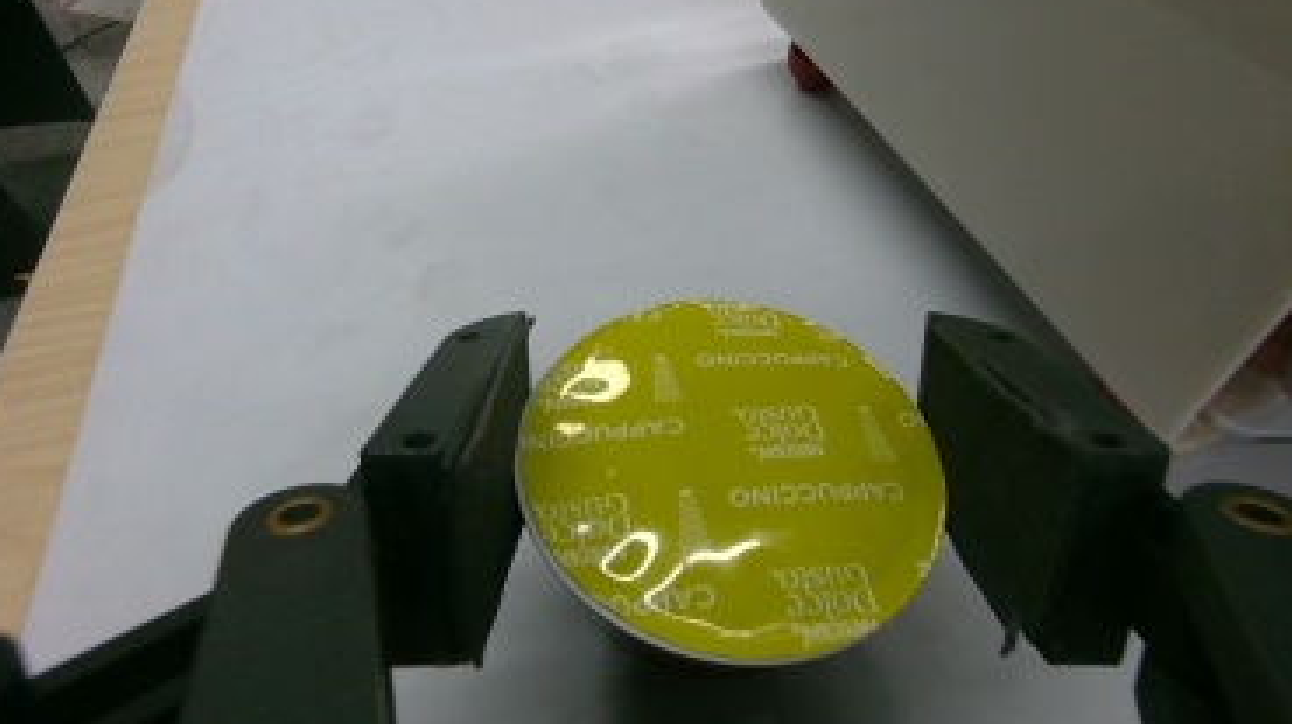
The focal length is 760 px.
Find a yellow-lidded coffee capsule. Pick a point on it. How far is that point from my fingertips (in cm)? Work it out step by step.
Where the fingertips would meet: pixel (730, 365), depth: about 11.4 cm
Yellow-lidded coffee capsule: pixel (730, 477), depth: about 8.4 cm
Forward = object depth - fingertip depth = 8.4 - 11.4 = -3.0 cm
Right of the fingertips: about -0.2 cm
Down from the fingertips: about 1.0 cm
Distance = sqrt(forward^2 + right^2 + down^2) = sqrt((-3.0)^2 + (-0.2)^2 + 1.0^2) = 3.2 cm
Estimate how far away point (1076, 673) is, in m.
0.109
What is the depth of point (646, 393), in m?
0.091
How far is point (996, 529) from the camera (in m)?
0.083
